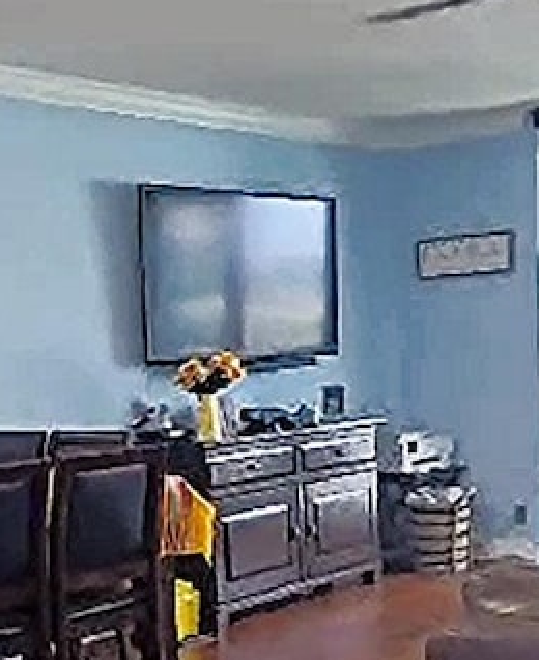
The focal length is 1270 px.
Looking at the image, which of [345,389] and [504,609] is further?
[345,389]

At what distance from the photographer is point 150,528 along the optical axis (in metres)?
3.78

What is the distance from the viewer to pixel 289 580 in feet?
18.7

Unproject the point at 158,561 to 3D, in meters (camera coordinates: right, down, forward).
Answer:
(-0.34, 0.70, 3.81)

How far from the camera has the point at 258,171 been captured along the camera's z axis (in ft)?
20.9

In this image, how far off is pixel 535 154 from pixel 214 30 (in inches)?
98.5

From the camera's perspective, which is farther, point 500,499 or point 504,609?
point 500,499

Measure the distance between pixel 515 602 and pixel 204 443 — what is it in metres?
3.17

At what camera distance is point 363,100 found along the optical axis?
19.9 feet

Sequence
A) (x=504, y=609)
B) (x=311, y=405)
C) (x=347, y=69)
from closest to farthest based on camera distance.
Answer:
(x=504, y=609) < (x=347, y=69) < (x=311, y=405)

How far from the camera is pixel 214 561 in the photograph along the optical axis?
17.1 ft

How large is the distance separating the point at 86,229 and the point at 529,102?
236 cm

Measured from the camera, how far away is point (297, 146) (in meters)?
6.60

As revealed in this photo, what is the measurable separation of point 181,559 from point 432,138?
10.9ft

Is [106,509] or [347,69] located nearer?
[106,509]

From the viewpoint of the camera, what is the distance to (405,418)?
23.0ft

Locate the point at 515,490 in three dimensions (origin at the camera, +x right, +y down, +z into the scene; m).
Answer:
(1.29, 0.84, 6.62)

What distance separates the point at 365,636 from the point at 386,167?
2.84 m

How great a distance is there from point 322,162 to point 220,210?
3.29 ft

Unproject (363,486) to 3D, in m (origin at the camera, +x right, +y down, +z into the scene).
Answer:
(0.46, 0.76, 6.13)

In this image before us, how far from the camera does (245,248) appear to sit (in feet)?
19.8

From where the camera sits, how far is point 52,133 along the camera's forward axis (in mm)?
5338

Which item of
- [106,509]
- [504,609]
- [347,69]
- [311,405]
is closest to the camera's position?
[504,609]
